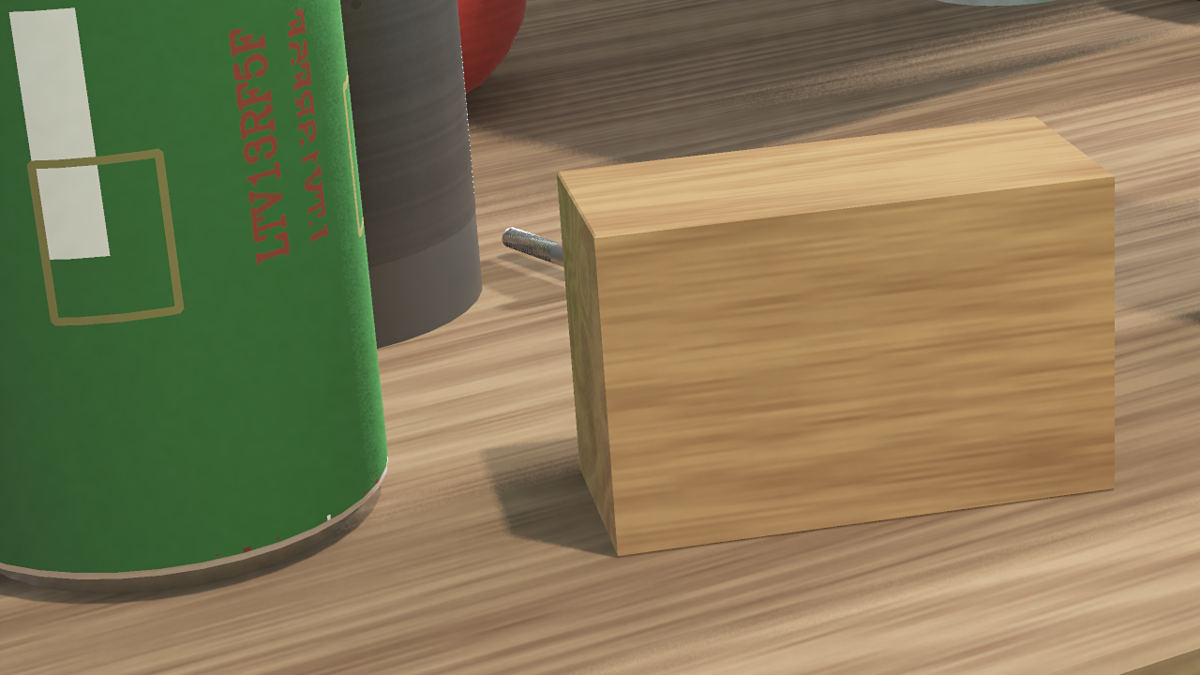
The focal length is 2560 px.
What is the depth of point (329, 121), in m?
0.351
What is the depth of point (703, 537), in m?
0.355
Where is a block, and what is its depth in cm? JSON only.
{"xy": [840, 332], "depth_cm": 34.9}
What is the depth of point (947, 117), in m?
0.555
